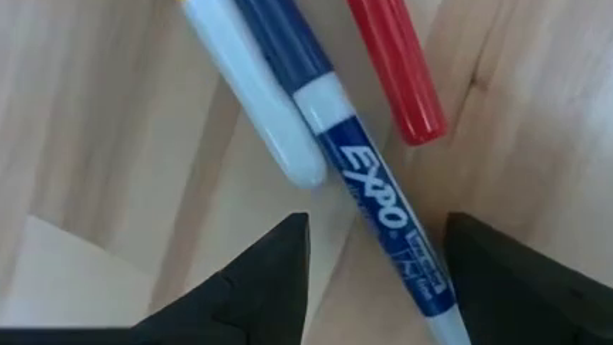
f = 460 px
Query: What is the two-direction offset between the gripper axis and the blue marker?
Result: Left: 1.1 cm, up: 2.8 cm
